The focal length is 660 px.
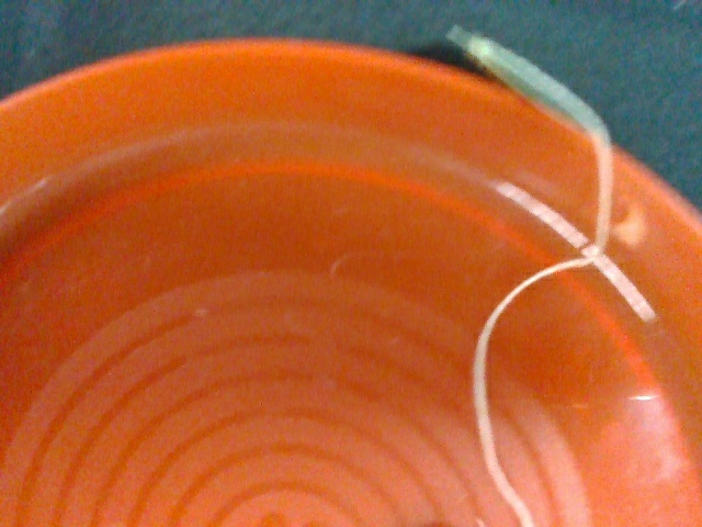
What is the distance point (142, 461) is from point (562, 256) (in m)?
0.09

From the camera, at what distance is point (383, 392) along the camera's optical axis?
0.12m

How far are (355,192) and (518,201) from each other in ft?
0.10

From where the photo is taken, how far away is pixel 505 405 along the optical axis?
0.12 meters

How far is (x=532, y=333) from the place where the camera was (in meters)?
0.12

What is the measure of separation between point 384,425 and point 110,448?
0.05m

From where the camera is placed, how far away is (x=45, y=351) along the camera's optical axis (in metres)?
0.13

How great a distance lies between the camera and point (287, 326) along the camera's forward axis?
4.95 inches

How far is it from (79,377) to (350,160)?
65mm

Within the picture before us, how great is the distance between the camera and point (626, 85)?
126 millimetres

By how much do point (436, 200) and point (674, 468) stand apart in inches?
2.57

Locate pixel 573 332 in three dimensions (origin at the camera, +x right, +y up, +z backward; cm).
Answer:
(4.1, -1.3, -12.5)

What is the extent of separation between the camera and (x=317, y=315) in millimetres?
126

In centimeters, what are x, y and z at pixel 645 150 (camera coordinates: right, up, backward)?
(5.5, 2.1, -12.6)

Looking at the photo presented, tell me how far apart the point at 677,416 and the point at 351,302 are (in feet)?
0.21

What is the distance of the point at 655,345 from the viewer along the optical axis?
0.12 m

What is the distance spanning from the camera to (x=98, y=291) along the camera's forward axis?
0.13 metres

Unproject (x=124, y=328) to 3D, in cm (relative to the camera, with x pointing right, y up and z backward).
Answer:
(-4.3, -1.2, -12.6)
